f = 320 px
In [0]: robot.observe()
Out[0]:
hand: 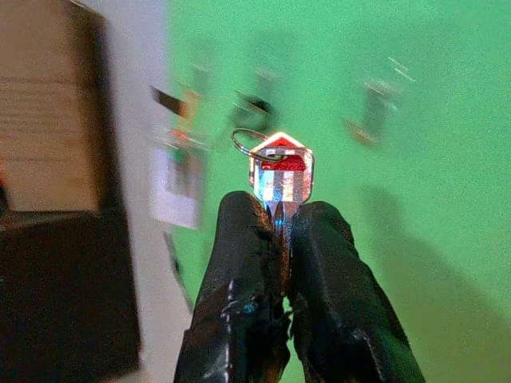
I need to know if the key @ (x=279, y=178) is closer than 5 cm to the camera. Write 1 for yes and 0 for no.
0
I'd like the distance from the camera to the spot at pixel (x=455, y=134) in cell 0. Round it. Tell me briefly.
The spot at pixel (x=455, y=134) in cell 0 sits about 12 cm away.
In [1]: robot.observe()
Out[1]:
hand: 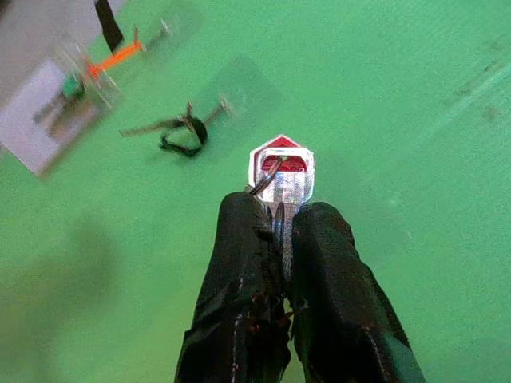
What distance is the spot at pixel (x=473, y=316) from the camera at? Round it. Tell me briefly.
About 11 cm.
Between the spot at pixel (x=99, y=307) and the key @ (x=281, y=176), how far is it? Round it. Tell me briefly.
roughly 15 cm
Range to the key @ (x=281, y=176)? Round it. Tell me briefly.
The key @ (x=281, y=176) sits about 11 cm away.
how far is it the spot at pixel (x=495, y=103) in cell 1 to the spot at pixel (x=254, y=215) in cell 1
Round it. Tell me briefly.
10 cm
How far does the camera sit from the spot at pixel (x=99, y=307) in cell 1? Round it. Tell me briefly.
19 cm from the camera.
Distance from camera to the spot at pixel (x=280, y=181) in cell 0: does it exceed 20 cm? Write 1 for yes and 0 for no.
0
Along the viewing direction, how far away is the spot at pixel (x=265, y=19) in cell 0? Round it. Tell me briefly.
It's 20 cm away.
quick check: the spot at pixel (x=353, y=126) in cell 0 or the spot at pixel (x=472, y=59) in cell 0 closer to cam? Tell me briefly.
The spot at pixel (x=472, y=59) in cell 0, by the look of it.
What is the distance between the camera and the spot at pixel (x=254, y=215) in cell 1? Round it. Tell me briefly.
About 9 cm.
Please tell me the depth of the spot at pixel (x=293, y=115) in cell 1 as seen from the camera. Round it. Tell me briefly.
Around 16 cm.
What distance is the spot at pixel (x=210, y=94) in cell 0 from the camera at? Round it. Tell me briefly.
27 cm, roughly.
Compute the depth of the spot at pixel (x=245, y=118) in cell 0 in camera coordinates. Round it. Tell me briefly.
I'd say 23 cm.
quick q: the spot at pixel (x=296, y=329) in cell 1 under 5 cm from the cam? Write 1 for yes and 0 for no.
0
